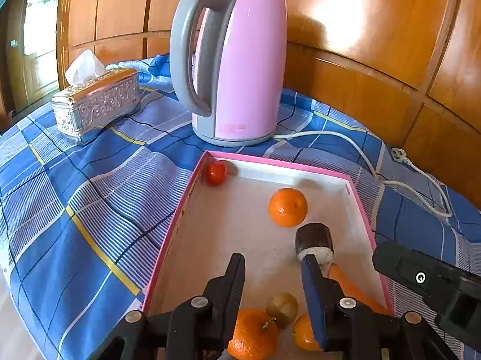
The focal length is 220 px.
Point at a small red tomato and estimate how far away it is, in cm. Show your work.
Pixel: (216, 172)
Edges: (214, 186), (217, 160)
Apparent size = sqrt((217 - 214)^2 + (186 - 160)^2) = 26 px
Physical size: about 3.0 cm
Distance = focal length * physical size / apparent size = 220 * 3.0 / 26 = 25.4 cm
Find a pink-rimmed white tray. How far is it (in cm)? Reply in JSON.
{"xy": [187, 202], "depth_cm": 20.7}
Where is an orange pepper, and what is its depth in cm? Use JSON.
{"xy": [353, 289], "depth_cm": 16.7}
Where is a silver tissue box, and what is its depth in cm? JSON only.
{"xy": [97, 103], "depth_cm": 26.8}
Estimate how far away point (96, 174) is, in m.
0.226
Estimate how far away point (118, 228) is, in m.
0.182
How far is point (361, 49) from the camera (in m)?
0.338
